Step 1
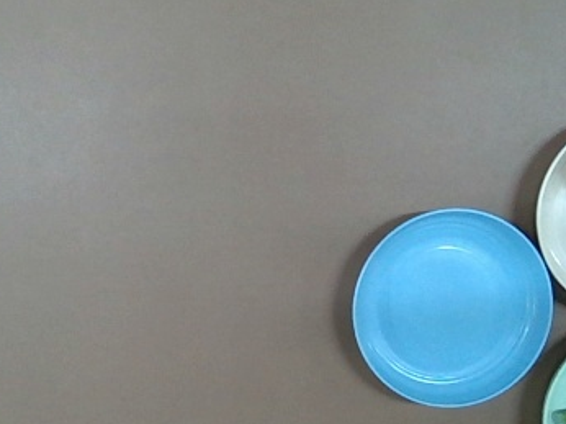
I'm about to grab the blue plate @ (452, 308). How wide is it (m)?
The blue plate @ (452, 308): about 0.195 m.
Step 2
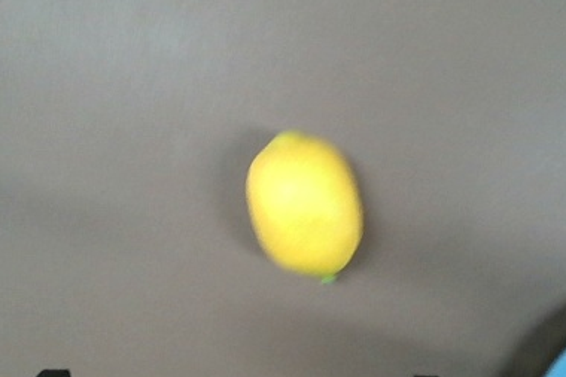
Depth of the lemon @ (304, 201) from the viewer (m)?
It's roughly 0.319 m from the lens.
